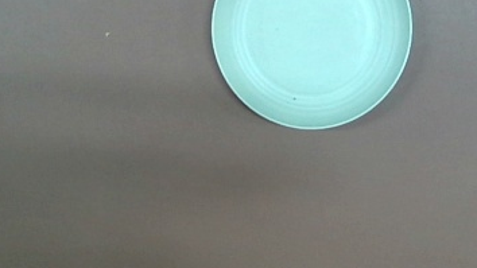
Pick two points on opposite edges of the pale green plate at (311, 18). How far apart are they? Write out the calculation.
Physical span ≈ 22.5 cm
Edges: (212, 27), (411, 27)
Span in the image = 411 - 212 = 199 px
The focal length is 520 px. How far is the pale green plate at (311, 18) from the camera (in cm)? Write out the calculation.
Depth = focal length × physical span / span in the image = 520 × 22.5 / 199 = 58.8 cm
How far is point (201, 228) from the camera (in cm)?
65.2
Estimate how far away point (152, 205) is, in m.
0.648
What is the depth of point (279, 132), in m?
0.628
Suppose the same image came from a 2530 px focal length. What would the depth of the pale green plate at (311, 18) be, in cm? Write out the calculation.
Depth = focal length × physical span / span in the image = 2530 × 22.5 / 199 = 286.1 cm
